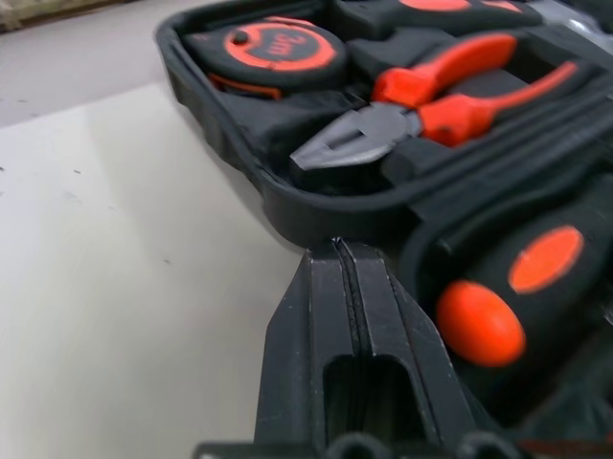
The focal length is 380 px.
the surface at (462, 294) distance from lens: 95 millimeters
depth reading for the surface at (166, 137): 157 millimeters
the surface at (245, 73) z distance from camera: 142 millimeters
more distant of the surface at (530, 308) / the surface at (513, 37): the surface at (513, 37)
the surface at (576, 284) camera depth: 95 millimeters
